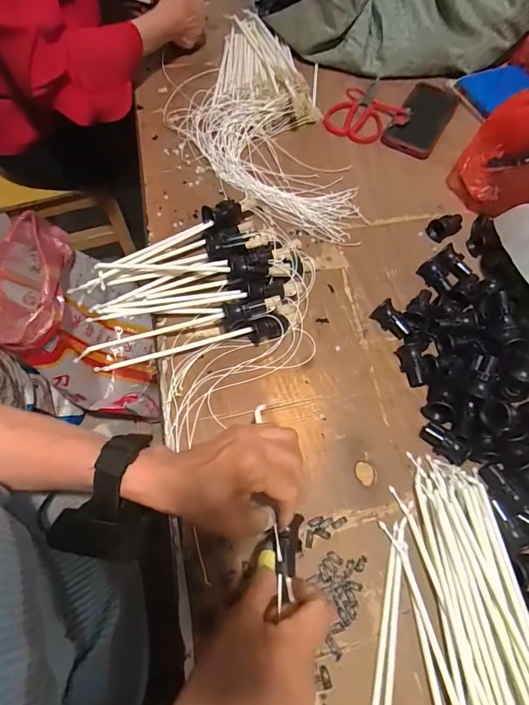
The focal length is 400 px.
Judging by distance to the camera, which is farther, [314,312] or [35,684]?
[314,312]

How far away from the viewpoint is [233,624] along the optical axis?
276 millimetres

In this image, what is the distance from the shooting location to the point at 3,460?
287 mm

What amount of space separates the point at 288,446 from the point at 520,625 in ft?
0.84

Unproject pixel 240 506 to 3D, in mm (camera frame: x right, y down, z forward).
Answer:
(-18, 111, 291)

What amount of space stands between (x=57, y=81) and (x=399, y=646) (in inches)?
29.28

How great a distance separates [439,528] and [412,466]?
0.201ft

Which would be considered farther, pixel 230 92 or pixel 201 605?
pixel 230 92

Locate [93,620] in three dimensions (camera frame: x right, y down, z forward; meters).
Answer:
(-0.137, 0.214, 0.322)

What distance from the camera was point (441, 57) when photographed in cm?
65.6

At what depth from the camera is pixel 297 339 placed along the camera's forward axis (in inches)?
18.39

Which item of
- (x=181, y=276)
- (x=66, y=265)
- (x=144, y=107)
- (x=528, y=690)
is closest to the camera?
(x=528, y=690)

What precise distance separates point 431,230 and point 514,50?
1.425 feet

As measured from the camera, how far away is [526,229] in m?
0.44

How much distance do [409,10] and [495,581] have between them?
32.94 inches

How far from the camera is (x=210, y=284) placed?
0.48 metres

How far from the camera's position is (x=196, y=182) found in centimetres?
56.3

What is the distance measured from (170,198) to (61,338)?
1.268 feet

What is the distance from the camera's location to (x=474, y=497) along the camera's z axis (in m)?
0.39

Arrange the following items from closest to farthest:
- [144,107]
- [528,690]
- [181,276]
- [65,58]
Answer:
1. [528,690]
2. [181,276]
3. [65,58]
4. [144,107]

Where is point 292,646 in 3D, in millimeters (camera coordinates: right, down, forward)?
(17, 180, 249)

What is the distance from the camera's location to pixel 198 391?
0.43 meters

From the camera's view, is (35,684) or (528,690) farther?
(528,690)
